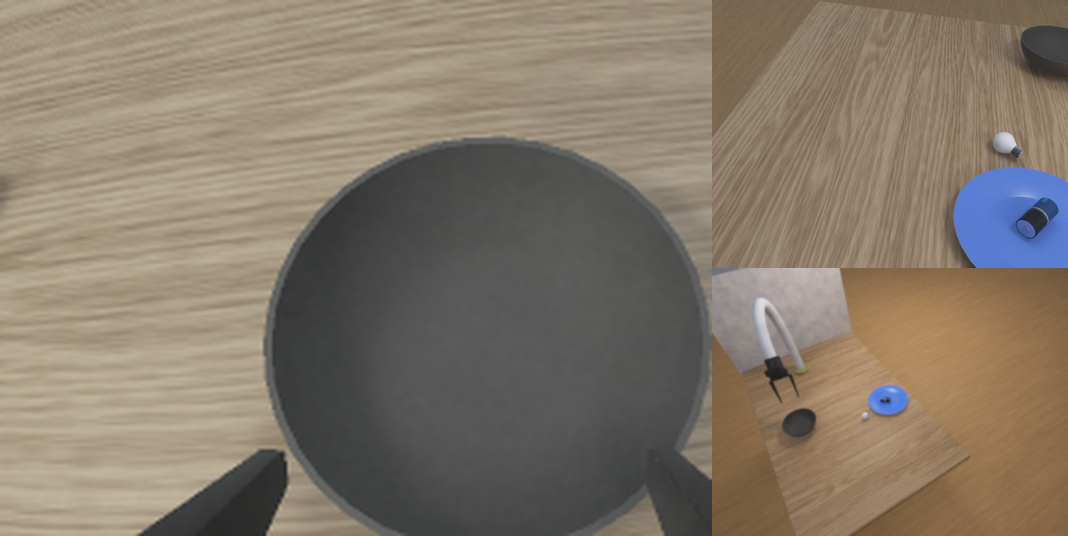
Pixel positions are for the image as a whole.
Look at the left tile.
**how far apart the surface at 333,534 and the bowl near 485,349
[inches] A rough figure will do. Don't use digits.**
Four inches.

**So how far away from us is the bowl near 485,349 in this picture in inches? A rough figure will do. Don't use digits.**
Eleven inches.

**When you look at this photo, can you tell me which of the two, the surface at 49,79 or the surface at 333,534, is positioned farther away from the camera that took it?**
The surface at 49,79.

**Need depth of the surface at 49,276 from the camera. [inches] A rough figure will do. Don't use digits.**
Thirteen inches.

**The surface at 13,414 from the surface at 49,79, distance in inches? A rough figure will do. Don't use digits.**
Eight inches.

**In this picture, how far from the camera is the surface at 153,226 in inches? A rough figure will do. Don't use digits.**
Thirteen inches.

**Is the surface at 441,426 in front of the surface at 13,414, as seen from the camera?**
Yes.

